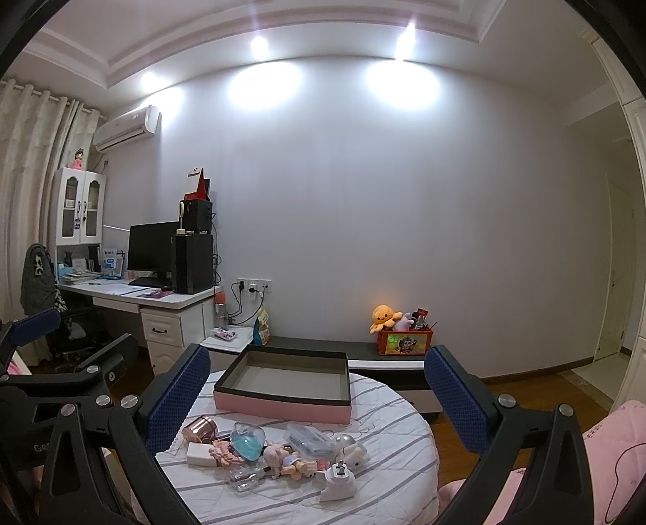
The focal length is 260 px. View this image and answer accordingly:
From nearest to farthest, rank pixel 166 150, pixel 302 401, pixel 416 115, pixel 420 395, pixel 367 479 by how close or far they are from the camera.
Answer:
pixel 367 479 < pixel 302 401 < pixel 420 395 < pixel 416 115 < pixel 166 150

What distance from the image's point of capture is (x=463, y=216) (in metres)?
1.529

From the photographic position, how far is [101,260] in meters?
1.738

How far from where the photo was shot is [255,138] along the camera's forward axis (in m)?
1.605

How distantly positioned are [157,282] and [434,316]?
6.295 feet

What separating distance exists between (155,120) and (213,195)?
3.401 feet

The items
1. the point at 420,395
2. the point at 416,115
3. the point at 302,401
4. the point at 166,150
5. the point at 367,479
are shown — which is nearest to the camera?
the point at 367,479

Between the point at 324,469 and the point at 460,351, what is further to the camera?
the point at 460,351

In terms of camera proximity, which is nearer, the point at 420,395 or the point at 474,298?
the point at 420,395

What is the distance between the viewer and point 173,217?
1.683 m

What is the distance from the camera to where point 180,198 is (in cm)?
167.1

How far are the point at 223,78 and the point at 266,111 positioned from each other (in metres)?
0.595

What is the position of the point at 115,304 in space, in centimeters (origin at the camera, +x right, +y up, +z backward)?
(-127.9, -24.0, -118.3)

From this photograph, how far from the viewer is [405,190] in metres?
1.551

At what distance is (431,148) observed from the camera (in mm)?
1523

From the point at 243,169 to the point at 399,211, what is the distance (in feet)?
3.522

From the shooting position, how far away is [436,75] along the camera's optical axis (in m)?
1.482

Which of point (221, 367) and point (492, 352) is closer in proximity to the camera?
point (221, 367)

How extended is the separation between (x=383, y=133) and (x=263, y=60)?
1161mm

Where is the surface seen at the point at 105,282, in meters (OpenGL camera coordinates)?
(-1.729, -0.138, -1.490)

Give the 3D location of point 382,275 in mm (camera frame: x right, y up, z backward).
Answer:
(374, -80, -1590)

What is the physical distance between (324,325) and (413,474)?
1.375 meters

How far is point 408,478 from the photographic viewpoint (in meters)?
0.264
